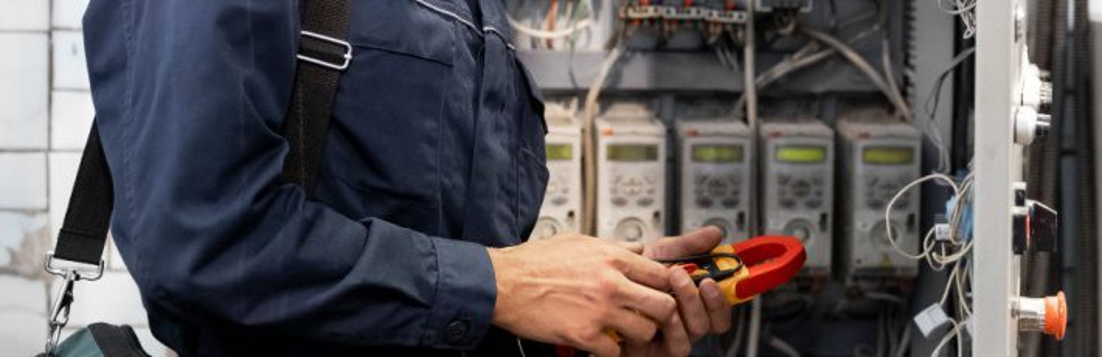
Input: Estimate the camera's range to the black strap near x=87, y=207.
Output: Relative to the camera, the black strap near x=87, y=207 sits at a depth of 1.89 m.
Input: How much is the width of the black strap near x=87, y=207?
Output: Width-wise, the black strap near x=87, y=207 comes in at 0.04 m.
